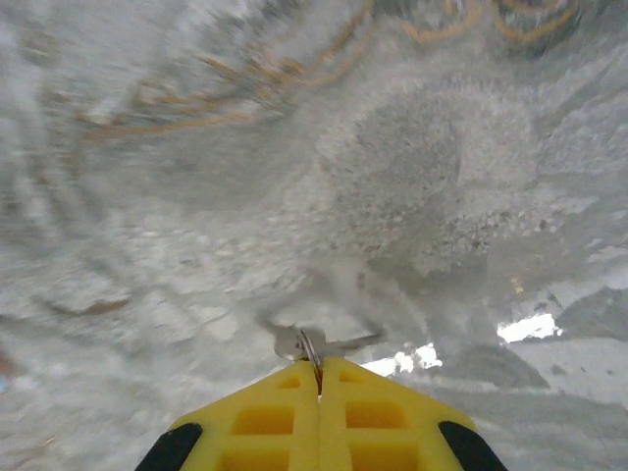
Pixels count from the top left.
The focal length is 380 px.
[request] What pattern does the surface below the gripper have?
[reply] It has a marble-like pattern of mottled grey and white with brownish-gold veins.
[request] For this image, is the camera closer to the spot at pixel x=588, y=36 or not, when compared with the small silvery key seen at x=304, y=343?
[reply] Yes.
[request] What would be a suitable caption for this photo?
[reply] A yellow gripper holds a small silvery key by its ring above a shiny marbled surface.
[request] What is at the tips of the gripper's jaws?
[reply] A thin metal ring with a small silvery key
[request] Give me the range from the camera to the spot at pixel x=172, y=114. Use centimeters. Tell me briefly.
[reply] The distance from the camera to the spot at pixel x=172, y=114 is 11.4 centimetres.
